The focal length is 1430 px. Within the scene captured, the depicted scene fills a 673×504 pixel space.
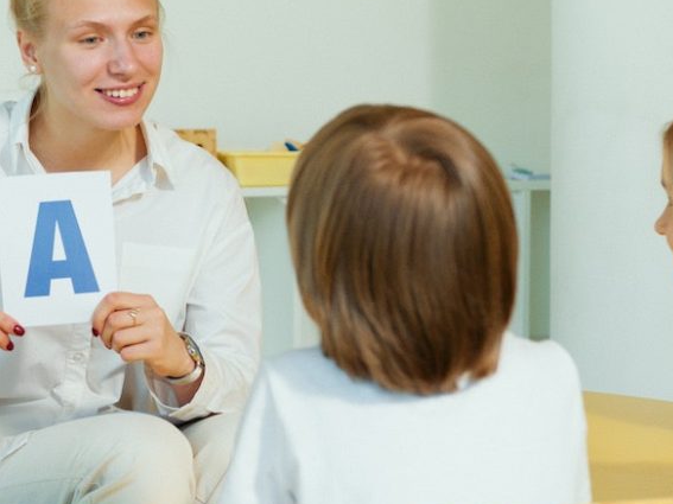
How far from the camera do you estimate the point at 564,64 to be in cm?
374

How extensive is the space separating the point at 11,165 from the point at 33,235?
476 millimetres

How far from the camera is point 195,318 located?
95.2 inches

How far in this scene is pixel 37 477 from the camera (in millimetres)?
2037

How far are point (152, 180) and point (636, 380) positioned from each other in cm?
164

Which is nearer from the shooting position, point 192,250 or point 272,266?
point 192,250

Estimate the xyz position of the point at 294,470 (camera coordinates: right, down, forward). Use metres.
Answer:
(-0.04, 0.20, 1.34)

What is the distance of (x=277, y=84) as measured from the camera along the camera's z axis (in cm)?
466

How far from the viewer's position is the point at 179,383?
2186 millimetres

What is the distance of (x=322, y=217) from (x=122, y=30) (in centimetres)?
108

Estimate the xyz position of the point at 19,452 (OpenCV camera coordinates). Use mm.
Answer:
(-468, 297, 2078)

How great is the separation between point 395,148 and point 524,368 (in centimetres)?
26

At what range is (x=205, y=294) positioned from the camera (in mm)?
2431

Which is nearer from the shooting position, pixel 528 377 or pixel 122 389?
pixel 528 377

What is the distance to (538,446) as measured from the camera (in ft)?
4.57

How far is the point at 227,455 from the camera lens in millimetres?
2171

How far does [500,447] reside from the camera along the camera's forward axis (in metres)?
1.37

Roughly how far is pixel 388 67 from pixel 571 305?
4.68 ft

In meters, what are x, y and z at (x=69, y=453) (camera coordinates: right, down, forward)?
(-0.38, 0.29, 2.02)

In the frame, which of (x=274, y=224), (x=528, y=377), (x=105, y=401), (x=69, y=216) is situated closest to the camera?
(x=528, y=377)

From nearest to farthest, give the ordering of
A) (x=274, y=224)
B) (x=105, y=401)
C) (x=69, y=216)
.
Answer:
(x=69, y=216) → (x=105, y=401) → (x=274, y=224)

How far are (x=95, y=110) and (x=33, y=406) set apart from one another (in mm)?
494

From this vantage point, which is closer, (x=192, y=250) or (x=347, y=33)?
(x=192, y=250)
